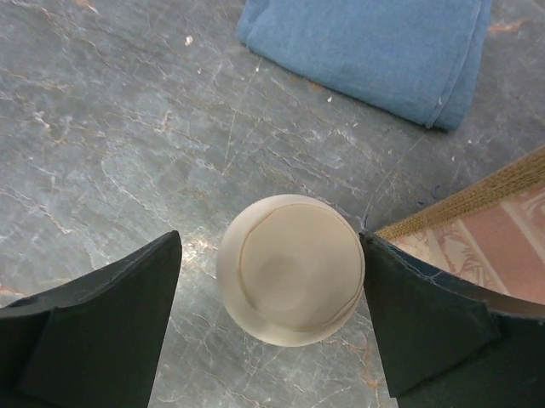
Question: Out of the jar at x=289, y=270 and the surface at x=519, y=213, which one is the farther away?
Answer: the surface at x=519, y=213

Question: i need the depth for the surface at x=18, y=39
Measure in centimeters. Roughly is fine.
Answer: 30 cm

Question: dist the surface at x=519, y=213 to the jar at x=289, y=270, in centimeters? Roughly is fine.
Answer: 10 cm

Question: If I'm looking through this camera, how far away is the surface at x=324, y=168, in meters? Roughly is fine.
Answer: 0.29 m

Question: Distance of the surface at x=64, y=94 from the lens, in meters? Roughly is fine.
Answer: 0.29 m

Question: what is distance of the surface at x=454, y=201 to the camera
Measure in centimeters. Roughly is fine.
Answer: 18 cm

